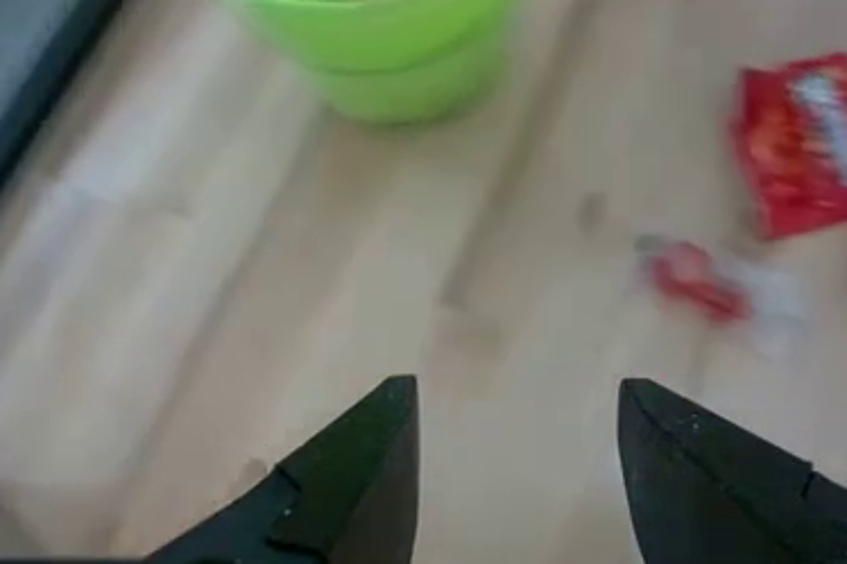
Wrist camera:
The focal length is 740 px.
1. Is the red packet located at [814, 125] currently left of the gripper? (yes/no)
No
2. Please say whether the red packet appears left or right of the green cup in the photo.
Right
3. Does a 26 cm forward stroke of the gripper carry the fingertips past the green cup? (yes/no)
Yes
